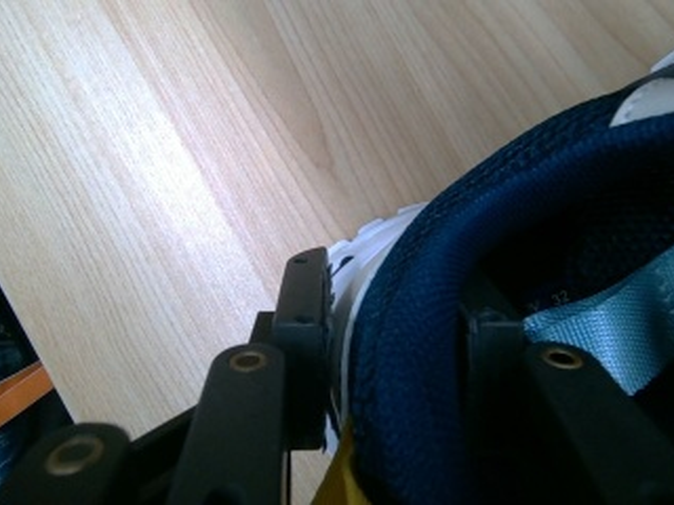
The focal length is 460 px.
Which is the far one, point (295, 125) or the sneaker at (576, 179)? point (295, 125)
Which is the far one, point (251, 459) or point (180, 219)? point (180, 219)
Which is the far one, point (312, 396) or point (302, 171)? point (302, 171)
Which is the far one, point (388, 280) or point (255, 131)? point (255, 131)
